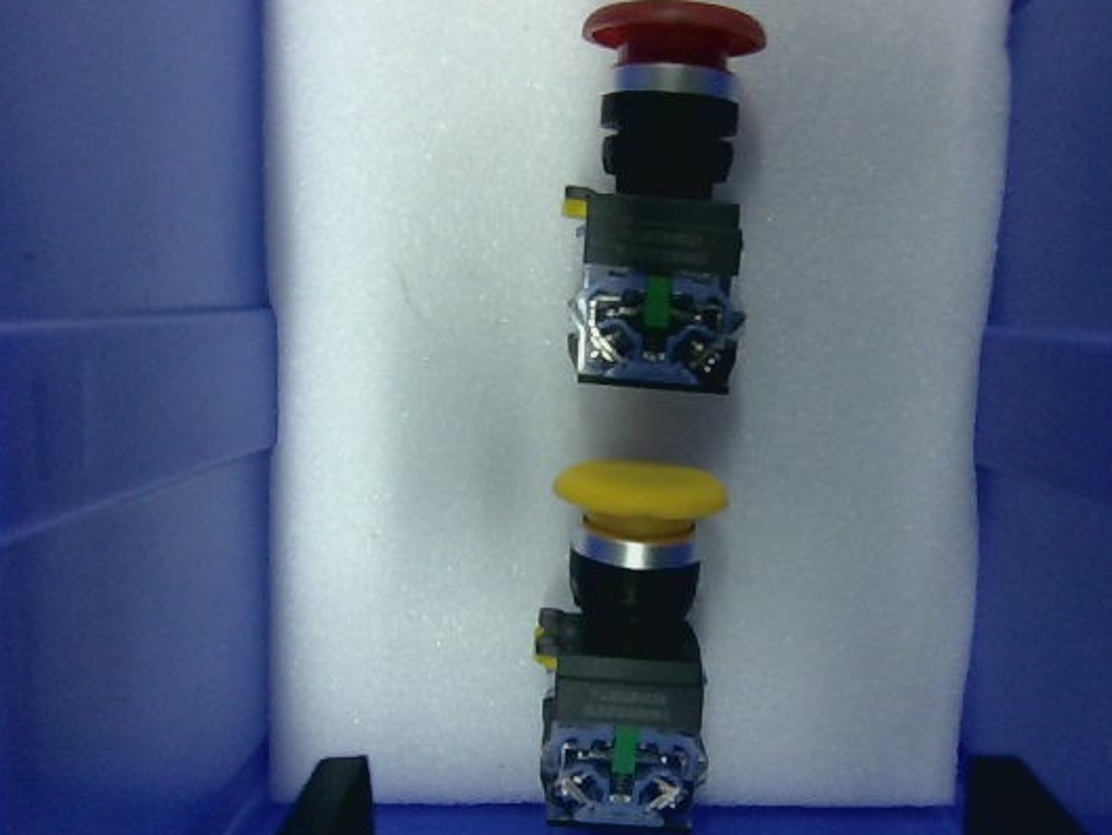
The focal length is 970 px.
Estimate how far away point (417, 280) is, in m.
0.231
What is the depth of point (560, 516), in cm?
23.9
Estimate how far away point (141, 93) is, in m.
0.174
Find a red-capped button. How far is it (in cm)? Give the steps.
Position in the image: (677, 32)
Edges: (583, 29), (763, 37)
Size in the image = sqrt((763 - 583)**2 + (37 - 29)**2) = 180 px
Actual size ~ 3.7 cm
Distance from the camera = focal length * actual size / size in the image = 970 * 3.7 / 180 = 19.9 cm
